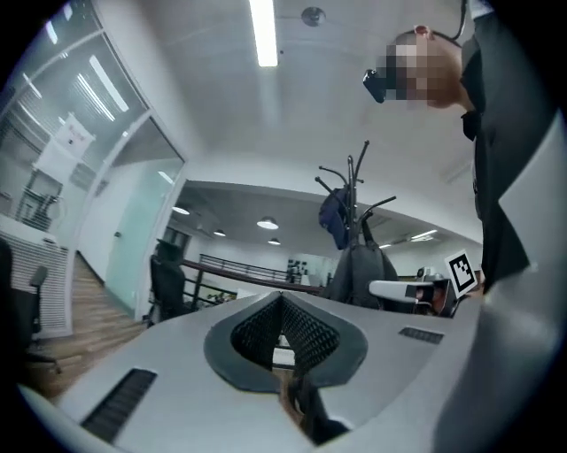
Query: Tell me the distance from the viewpoint to the rack at pixel <352, 181>. Roughly is fine.
Result: ~0.56 meters.
Query: Tell me the distance from the viewpoint to point <317, 134>. Roughly is fine.
Result: ~2.05 meters.
Query: Tell me the distance from the viewpoint to point <225, 156>. Roughly is fine.
Result: ~1.90 meters.
Query: Tell me the distance from the viewpoint to point <329, 110>. Roughly is fine.
Result: ~1.69 meters.
